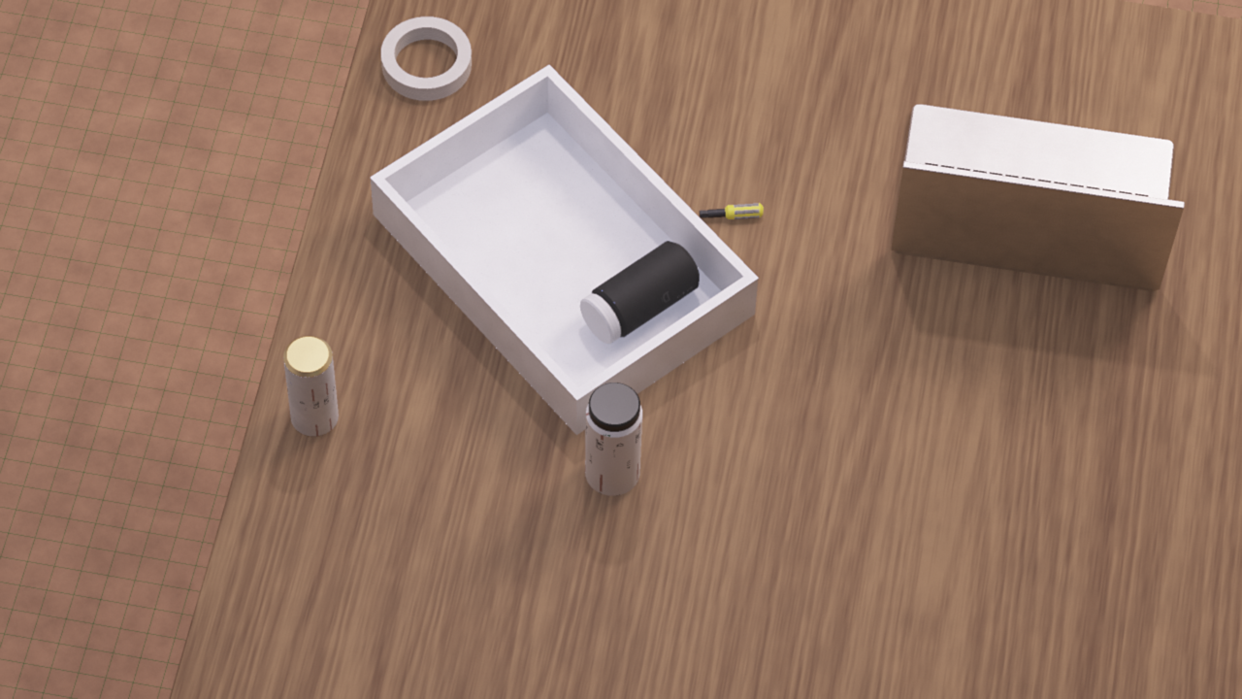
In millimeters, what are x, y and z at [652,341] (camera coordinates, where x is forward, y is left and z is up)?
(3838, -35, 9)

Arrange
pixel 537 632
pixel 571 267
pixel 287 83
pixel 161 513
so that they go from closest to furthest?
pixel 537 632 < pixel 571 267 < pixel 161 513 < pixel 287 83

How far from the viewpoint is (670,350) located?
12.684ft

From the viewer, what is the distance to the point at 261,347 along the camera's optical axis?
492.8 centimetres

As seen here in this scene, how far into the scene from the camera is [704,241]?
12.866 feet

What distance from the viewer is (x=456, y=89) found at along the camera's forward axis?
4109 millimetres

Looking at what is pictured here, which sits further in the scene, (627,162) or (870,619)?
(627,162)

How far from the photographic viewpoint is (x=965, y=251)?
13.003 ft

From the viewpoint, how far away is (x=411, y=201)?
4.021 m

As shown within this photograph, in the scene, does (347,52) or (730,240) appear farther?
(347,52)

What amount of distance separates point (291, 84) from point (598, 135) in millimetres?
1270

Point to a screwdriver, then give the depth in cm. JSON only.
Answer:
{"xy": [735, 212], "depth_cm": 400.5}

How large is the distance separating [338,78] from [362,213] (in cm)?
120.3

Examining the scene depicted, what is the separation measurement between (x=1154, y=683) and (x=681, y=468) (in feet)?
1.865

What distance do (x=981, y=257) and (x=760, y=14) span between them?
17.39 inches

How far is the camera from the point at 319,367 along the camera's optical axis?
147.35 inches

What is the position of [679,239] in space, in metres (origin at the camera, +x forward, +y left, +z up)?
(3.978, -0.068, 0.127)

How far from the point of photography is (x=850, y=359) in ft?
12.854
